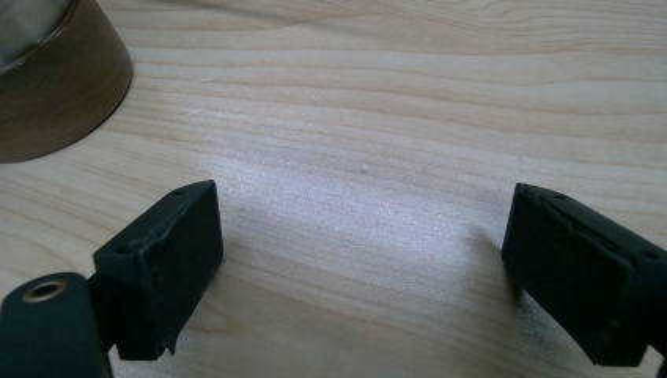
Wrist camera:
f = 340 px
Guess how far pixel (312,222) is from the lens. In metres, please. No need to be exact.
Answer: ~0.11 metres
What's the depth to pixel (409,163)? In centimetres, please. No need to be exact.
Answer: ~12 centimetres
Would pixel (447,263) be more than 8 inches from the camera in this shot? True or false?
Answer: False
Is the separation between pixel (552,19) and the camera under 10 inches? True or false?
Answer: True
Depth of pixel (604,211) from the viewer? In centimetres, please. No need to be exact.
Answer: ~11 centimetres
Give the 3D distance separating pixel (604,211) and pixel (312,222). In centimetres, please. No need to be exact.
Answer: ~9 centimetres
